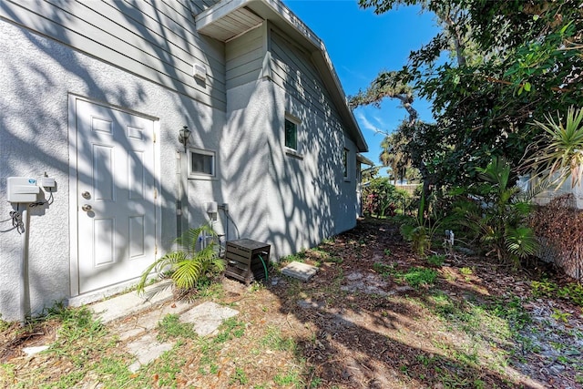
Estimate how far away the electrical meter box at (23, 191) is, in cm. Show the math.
Opposite edges: (6, 190), (40, 190)
Real size ≈ 32.7 cm
Size in the image = 40 - 6 = 34 px
Focal length ≈ 230 px
Distance from the camera = focal length · real size / size in the image = 230 · 32.7 / 34 = 221.2 cm
